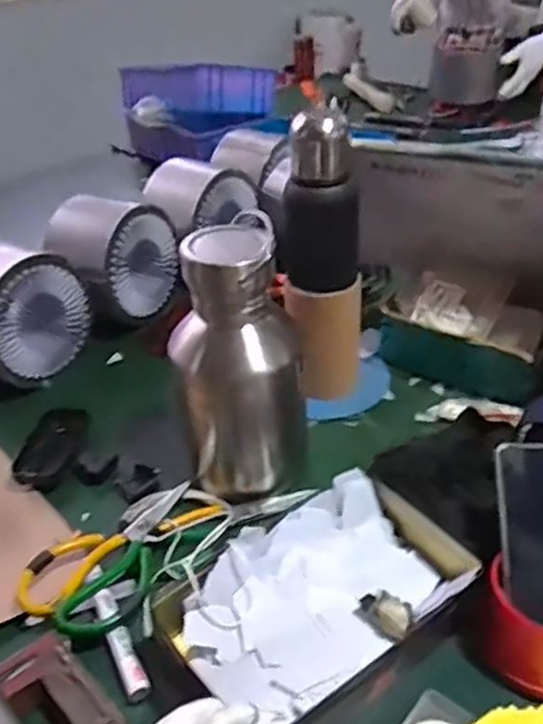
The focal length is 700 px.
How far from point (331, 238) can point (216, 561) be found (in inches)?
14.78

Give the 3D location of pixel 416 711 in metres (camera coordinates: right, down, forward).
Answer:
(0.102, 0.248, 0.478)

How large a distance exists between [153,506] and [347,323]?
28.0 centimetres

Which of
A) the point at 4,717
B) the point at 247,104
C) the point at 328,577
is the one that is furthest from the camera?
the point at 247,104

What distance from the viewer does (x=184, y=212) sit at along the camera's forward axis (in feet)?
3.311

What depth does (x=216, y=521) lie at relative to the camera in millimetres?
644

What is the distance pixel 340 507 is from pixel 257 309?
0.604 ft

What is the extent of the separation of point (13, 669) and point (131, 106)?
1221mm

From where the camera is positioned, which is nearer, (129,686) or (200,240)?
(129,686)

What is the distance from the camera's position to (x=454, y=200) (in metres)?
0.802

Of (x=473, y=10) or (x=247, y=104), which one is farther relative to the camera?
(x=473, y=10)

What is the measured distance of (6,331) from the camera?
81.6cm

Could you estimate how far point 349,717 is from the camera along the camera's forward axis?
1.543 feet

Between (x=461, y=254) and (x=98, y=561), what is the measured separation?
21.62 inches

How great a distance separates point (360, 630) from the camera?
1.671 feet

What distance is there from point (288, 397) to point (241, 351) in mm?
64

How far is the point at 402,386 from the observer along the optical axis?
0.836 meters

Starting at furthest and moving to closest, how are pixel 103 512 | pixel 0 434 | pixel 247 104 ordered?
pixel 247 104, pixel 0 434, pixel 103 512

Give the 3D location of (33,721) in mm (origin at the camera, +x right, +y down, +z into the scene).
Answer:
(-170, 257, 490)

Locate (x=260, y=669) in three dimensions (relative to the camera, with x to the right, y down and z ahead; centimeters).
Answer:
(-0.8, 21.8, 48.4)

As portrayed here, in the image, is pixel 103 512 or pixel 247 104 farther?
pixel 247 104

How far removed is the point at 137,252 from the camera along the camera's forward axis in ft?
3.102

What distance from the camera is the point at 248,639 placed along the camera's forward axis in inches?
19.81
